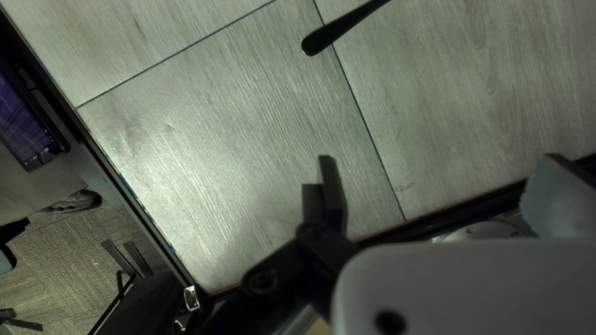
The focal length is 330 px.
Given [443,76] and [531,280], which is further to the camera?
[443,76]

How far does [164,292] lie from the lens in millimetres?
1389

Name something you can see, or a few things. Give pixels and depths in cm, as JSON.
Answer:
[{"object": "knife", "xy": [335, 33], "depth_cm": 35.1}]

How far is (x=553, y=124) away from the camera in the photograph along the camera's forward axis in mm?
376

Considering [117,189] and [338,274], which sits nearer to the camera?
[338,274]

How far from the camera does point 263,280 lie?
0.097m

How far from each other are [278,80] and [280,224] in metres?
0.188

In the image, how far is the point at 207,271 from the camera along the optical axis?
483mm

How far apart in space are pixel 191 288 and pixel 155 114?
0.853ft

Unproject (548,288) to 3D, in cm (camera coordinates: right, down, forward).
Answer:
(5.5, 2.6, 7.2)

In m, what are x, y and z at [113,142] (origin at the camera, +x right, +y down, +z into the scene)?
(-0.225, -0.029, 0.415)

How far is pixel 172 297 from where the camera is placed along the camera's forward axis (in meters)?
1.334

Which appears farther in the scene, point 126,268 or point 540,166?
point 126,268

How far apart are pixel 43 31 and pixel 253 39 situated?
0.764 feet

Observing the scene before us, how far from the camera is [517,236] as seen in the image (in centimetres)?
42.5

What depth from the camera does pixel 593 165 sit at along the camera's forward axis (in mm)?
380

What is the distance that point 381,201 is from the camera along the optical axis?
424 millimetres

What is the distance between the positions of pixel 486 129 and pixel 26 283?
2.149 metres
